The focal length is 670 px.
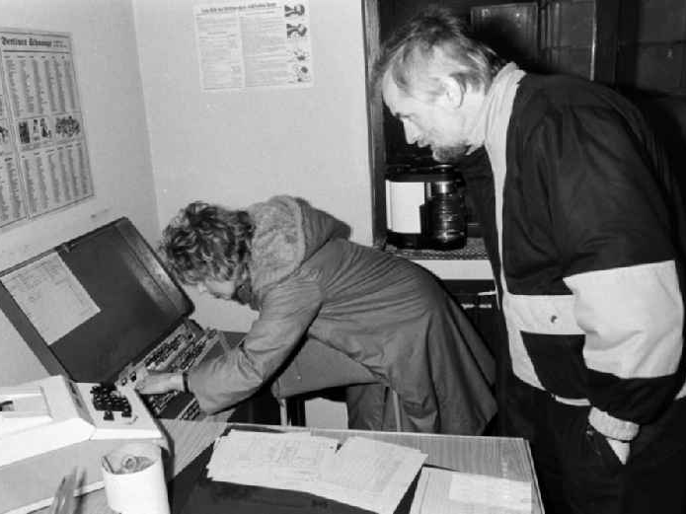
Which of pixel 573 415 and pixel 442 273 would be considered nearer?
pixel 573 415

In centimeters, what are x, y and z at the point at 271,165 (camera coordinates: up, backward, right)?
(35, -253, -27)

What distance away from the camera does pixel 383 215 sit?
101 inches

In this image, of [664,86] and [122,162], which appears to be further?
[664,86]

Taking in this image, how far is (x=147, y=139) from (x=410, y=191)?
1005 mm

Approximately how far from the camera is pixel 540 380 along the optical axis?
1321 millimetres

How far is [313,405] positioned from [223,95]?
4.21 feet

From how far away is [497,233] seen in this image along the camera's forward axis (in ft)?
4.39

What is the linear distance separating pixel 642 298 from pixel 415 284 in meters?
0.86

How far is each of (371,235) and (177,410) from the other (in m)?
1.09

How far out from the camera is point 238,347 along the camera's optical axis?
165cm

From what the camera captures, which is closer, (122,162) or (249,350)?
(249,350)

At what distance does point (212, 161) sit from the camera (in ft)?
8.42

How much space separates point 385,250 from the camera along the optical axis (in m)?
2.53

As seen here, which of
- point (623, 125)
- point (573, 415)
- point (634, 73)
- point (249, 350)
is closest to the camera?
point (623, 125)

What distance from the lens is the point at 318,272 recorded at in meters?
1.69

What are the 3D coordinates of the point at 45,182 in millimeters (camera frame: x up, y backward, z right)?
(211, -1884, -837)

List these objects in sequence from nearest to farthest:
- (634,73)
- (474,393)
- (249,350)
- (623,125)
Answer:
(623,125) < (249,350) < (474,393) < (634,73)

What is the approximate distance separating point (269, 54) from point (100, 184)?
0.76 m

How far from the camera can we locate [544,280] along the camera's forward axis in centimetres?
121

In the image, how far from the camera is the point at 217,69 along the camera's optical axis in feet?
8.11

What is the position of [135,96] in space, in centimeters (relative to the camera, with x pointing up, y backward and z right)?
(59, -244, -75)

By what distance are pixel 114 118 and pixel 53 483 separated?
1414 mm
